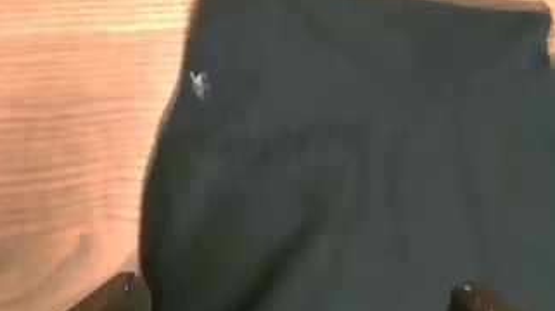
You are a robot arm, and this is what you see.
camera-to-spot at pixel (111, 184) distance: 10.1 inches
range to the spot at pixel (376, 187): 11.0 inches
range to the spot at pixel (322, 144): 10.8 inches
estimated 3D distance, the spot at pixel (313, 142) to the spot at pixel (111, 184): 3.8 inches
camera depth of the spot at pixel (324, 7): 11.0 inches
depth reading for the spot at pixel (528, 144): 11.6 inches
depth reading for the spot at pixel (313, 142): 10.8 inches
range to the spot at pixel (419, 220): 11.1 inches
